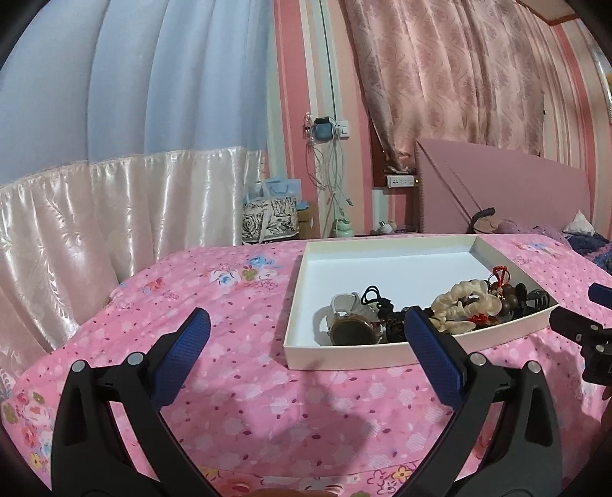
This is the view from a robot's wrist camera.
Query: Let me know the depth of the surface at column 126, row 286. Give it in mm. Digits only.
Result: 328
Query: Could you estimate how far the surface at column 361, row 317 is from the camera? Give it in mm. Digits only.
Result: 198
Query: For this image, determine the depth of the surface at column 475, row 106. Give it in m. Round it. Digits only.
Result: 0.89
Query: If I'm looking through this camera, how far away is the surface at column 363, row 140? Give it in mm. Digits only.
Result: 1086
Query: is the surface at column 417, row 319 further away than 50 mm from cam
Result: yep
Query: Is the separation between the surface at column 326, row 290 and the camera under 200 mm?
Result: nope
